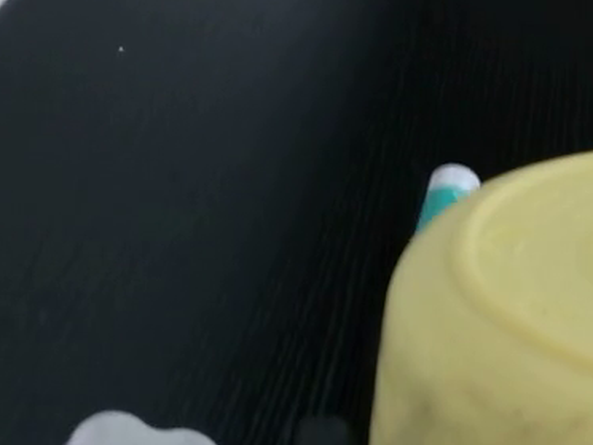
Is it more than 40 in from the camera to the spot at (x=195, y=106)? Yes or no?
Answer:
No.
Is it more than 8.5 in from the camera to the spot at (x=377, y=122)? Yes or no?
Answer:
Yes.
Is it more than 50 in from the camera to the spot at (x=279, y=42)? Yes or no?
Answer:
No.
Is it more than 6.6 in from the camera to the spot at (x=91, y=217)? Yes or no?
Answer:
Yes.
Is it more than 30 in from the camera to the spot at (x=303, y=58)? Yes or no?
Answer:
No.
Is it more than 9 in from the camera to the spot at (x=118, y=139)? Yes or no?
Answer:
Yes.
